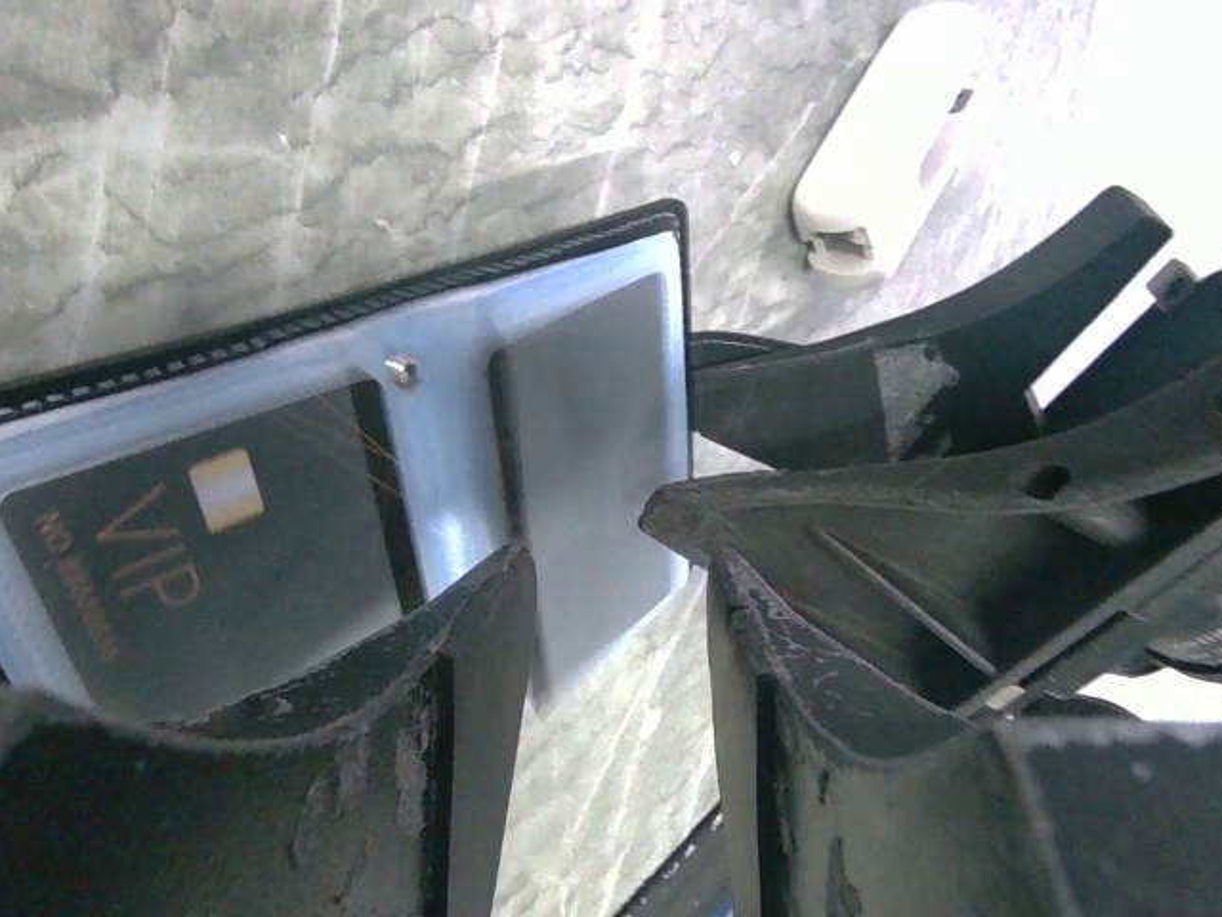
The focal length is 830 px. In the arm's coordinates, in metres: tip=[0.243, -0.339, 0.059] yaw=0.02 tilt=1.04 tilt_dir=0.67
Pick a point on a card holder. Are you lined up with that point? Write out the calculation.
Card holder: at (157, 520)
Where the gripper would land, going straight down: (482, 511)
Offset right in the image ≈ -0.060 m
Offset up in the image ≈ 0.017 m
Image right, in the arm's axes = (cos(yaw), sin(yaw)) = (cos(0.02), sin(0.02)) = (1.000, 0.020)
Image up, in the arm's axes = (-sin(yaw), cos(yaw)) = (-0.020, 1.000)
Move = offset right * image right + offset up * image up = -0.060 * (1.000, 0.020) + 0.017 * (-0.020, 1.000) = (-0.060, 0.016) m
Target = tip + move = (0.243, -0.339) + (-0.060, 0.016) = (0.183, -0.323) m
Length of the move = sqrt((-0.060)^2 + 0.016^2) = 0.062 m
Lined up (within 0.02 m)? 0.062 >= 0.02, so no
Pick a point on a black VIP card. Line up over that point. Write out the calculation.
Black VIP card: at (218, 549)
Where the gripper would land, going straight down: (482, 511)
Offset right in the image ≈ -0.052 m
Offset up in the image ≈ 0.010 m (measured in the arm's xy plane; from this camera angle, the point appears below the landing spot)
Image right, in the arm's axes = (cos(yaw), sin(yaw)) = (cos(0.02), sin(0.02)) = (1.000, 0.020)
Image up, in the arm's axes = (-sin(yaw), cos(yaw)) = (-0.020, 1.000)
Move = offset right * image right + offset up * image up = -0.052 * (1.000, 0.020) + 0.010 * (-0.020, 1.000) = (-0.052, 0.009) m
Target = tip + move = (0.243, -0.339) + (-0.052, 0.009) = (0.191, -0.330) m
Length of the move = sqrt((-0.052)^2 + 0.009^2) = 0.053 m
Lined up before the move (within 0.02 m)? 0.053 >= 0.02, so no
